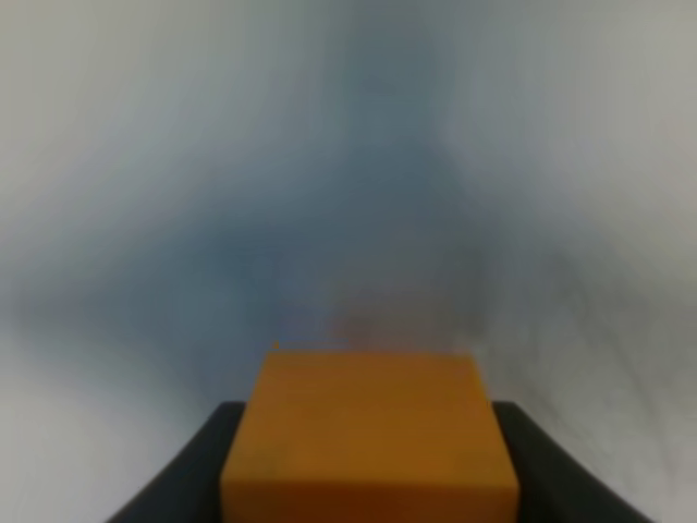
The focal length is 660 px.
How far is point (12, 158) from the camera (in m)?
0.13
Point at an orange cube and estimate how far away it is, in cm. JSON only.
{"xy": [350, 436], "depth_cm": 10.1}
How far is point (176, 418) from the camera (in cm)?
15.4
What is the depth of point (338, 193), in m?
0.13
